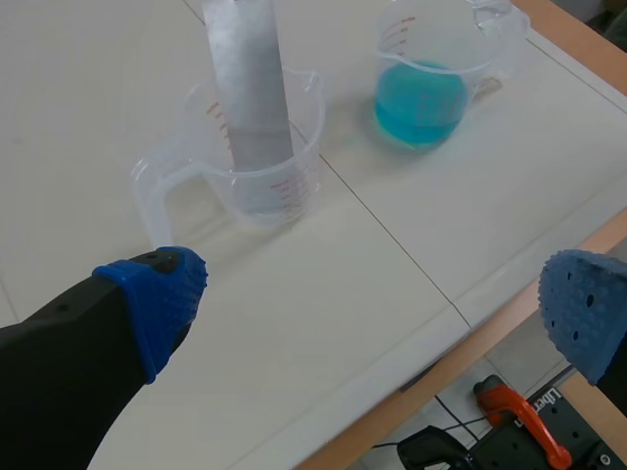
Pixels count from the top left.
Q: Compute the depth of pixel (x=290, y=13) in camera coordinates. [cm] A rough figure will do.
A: Approximately 46 cm.
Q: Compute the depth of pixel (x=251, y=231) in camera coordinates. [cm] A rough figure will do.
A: Approximately 33 cm.
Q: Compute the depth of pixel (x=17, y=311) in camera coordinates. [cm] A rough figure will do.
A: Approximately 30 cm.
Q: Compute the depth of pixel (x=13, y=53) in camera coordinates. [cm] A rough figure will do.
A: Approximately 42 cm.
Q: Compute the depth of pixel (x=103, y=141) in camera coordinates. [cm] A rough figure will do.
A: Approximately 37 cm.
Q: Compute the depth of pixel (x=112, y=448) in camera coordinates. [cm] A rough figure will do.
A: Approximately 26 cm.
